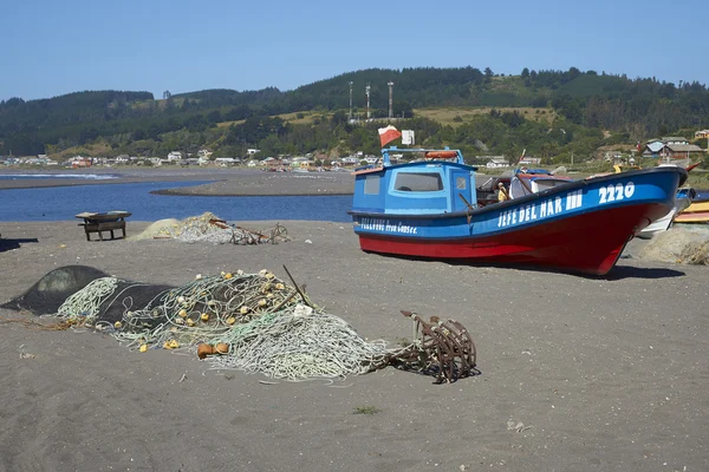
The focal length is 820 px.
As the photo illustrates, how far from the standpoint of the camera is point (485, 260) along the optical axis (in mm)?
15445

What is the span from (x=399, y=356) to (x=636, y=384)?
2247 millimetres

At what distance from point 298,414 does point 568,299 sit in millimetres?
6268

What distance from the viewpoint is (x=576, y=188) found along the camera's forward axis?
1352 centimetres

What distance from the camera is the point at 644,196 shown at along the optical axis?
42.5 feet

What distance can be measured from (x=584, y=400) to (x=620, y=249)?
23.5ft

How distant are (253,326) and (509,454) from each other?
153 inches

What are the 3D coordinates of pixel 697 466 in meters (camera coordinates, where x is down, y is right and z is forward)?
(1.62, 2.40, 5.74)

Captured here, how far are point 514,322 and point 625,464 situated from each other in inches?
180

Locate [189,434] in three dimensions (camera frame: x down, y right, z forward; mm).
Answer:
(1625, -1345, 6695)

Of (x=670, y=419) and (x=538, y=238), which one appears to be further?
(x=538, y=238)

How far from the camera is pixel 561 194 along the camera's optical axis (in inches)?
539

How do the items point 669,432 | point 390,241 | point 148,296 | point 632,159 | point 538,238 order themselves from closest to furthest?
point 669,432, point 148,296, point 538,238, point 390,241, point 632,159

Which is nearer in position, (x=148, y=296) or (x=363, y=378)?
(x=363, y=378)

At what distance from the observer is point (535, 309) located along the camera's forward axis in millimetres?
11227

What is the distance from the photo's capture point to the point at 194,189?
6531 centimetres

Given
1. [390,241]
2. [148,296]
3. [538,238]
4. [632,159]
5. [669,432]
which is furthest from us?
[632,159]

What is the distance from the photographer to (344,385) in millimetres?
7824

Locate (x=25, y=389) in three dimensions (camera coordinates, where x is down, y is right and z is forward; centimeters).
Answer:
(149, -318, 793)

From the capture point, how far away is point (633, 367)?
827 cm

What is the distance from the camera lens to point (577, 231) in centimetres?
1384

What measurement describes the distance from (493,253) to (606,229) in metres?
2.24

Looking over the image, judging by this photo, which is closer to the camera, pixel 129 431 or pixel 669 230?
pixel 129 431
